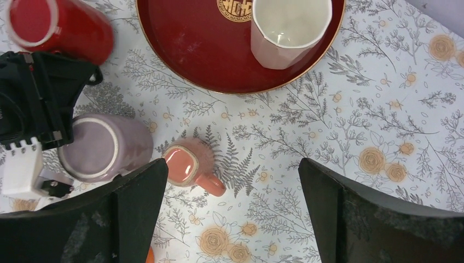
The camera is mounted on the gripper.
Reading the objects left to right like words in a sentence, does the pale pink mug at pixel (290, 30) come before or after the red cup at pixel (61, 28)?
after
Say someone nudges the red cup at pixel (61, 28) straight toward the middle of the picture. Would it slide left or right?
right
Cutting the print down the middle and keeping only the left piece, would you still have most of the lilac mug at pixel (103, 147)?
yes
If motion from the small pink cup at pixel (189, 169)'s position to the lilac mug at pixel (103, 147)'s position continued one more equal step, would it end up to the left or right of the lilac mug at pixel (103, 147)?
left
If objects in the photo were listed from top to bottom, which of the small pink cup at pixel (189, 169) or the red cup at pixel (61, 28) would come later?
the small pink cup
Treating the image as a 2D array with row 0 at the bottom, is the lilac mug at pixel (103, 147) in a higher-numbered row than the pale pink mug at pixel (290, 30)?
no
